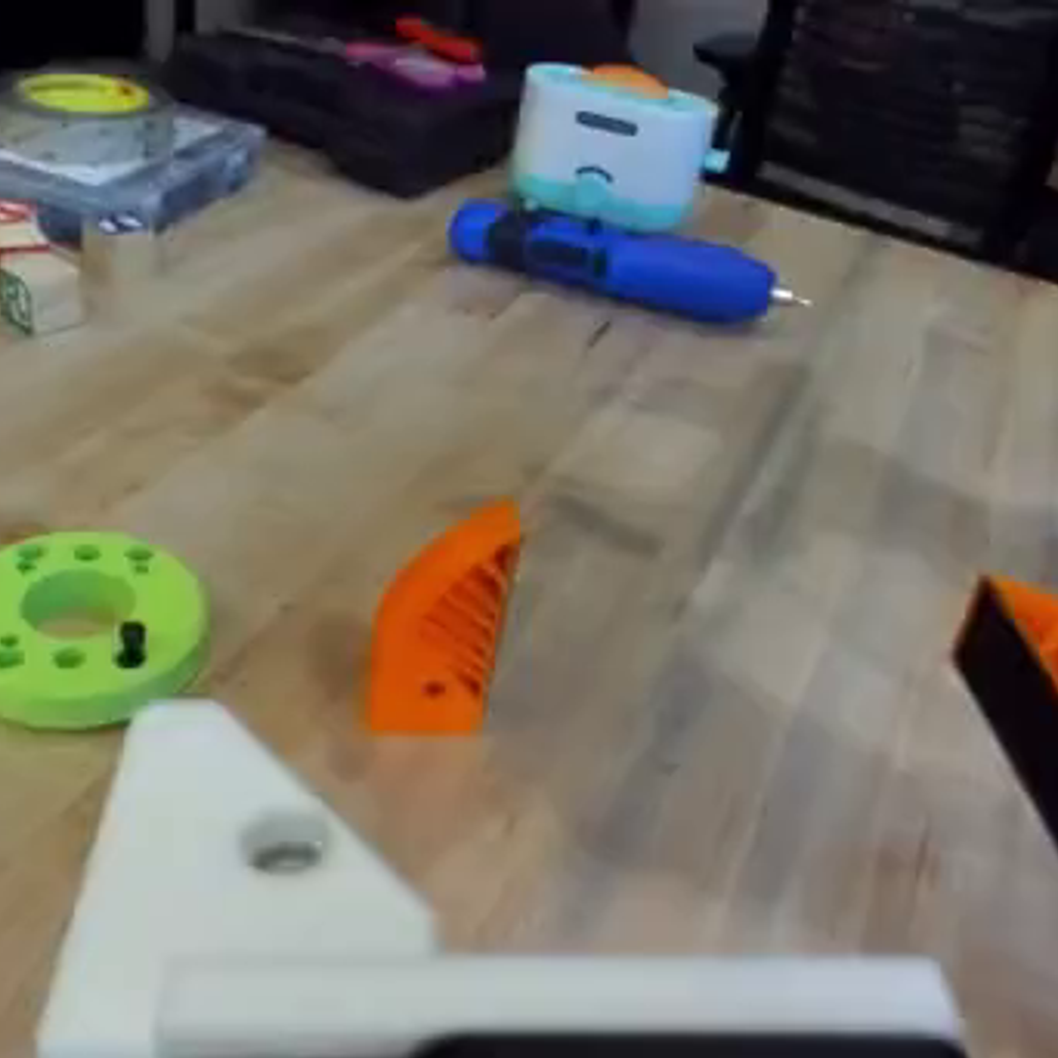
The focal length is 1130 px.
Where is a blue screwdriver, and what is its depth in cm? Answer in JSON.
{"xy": [617, 264], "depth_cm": 68.8}
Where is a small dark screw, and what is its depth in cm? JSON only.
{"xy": [128, 645], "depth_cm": 37.1}
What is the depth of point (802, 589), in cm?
49.4
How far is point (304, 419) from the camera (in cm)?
54.7
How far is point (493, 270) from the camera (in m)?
0.73
